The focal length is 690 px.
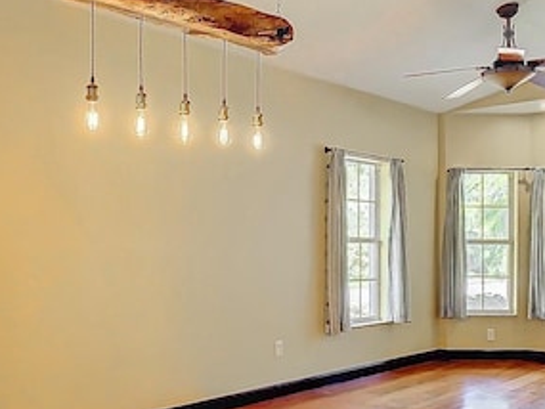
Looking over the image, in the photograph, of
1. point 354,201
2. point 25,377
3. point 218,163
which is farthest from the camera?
point 354,201

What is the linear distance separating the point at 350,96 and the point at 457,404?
3028mm

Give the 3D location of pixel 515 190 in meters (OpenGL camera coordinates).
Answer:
(2.76, 0.14, -8.14)

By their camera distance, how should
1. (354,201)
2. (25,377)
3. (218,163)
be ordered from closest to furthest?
1. (25,377)
2. (218,163)
3. (354,201)

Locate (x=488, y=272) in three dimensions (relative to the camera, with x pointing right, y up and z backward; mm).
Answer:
(2481, -802, -8141)

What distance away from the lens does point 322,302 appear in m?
6.34

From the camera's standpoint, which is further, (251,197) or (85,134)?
(251,197)

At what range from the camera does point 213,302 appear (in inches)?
210

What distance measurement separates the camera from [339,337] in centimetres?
659

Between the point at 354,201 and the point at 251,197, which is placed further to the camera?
the point at 354,201

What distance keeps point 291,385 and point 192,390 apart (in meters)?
1.19

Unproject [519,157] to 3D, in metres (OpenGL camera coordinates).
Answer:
(2.78, 0.51, -8.12)

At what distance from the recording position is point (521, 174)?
8.13m

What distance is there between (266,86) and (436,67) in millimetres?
1776

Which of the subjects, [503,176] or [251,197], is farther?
[503,176]

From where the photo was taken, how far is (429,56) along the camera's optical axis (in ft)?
20.9

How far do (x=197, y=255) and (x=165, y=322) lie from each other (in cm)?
59

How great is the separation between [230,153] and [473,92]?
10.8 ft

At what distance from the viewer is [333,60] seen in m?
6.12

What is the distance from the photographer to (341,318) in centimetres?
643

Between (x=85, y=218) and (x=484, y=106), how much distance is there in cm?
499

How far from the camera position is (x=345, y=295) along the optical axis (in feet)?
21.2

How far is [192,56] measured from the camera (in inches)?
208
